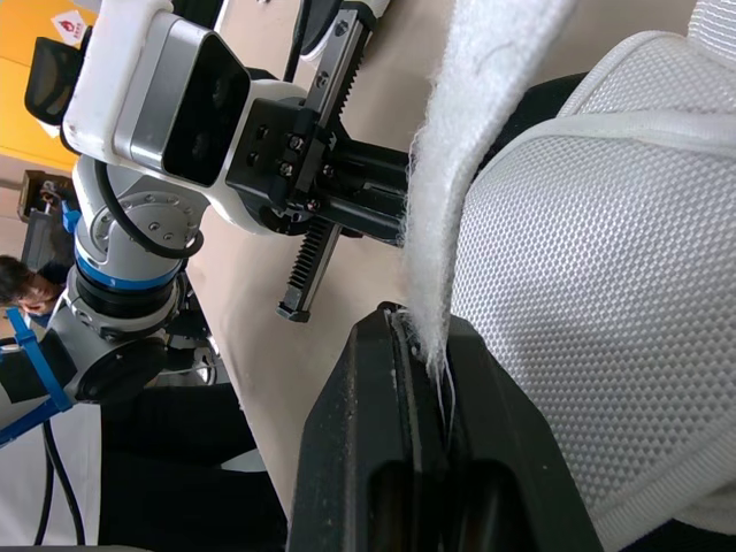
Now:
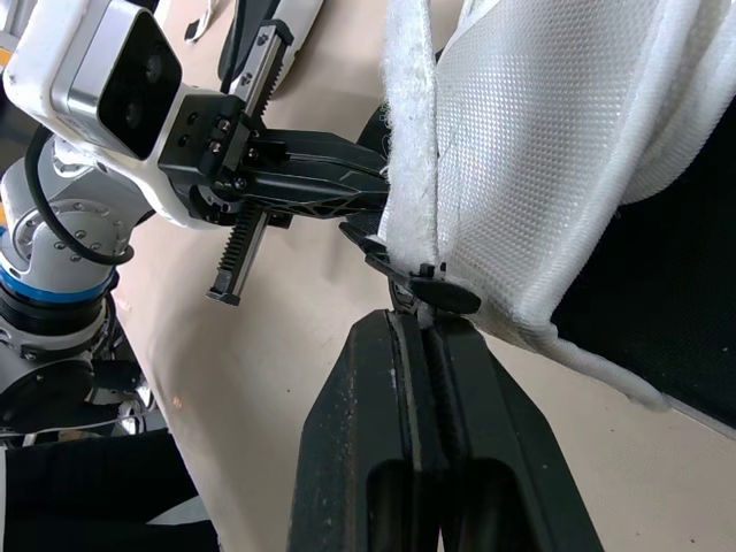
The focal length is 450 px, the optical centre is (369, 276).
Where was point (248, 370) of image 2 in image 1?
[322, 364]
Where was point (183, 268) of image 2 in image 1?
[256, 246]
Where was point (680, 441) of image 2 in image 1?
out of view
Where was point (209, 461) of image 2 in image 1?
[281, 446]
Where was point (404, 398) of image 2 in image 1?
on the gripper
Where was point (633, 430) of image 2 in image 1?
out of view
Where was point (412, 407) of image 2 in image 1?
on the gripper
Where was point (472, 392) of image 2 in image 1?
on the gripper
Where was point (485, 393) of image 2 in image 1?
on the gripper
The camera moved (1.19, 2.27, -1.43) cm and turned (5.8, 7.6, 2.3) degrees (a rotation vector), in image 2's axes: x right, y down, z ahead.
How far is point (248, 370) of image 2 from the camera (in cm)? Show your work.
Match in image 1: (322, 364)
Lens distortion: small
Corrected for the turn = (322, 364) rotated by (-5.8, -7.6, -2.3) degrees = (263, 418)
Disparity in y = 418 - 370 = 48 px
Pixels from centre = 418 - 276 = 142 px
Depth = (focal length * move down - pixels from centre * move ahead) / disparity = (450 * 2.27 - 142 * (-1.43)) / 48 = (1021.5 - (-203.06)) / 48 = 1224.56 / 48 = 25.5 cm
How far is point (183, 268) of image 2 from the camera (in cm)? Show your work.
Match in image 1: (256, 246)
Lens distortion: small
Corrected for the turn = (256, 246) rotated by (-5.8, -7.6, -2.3) degrees = (190, 297)
Disparity in y = 297 - 268 = 29 px
Pixels from centre = 297 - 276 = 21 px
Depth = (focal length * move down - pixels from centre * move ahead) / disparity = (450 * 2.27 - 21 * (-1.43)) / 29 = (1021.5 - (-30.03)) / 29 = 1051.53 / 29 = 36.3 cm
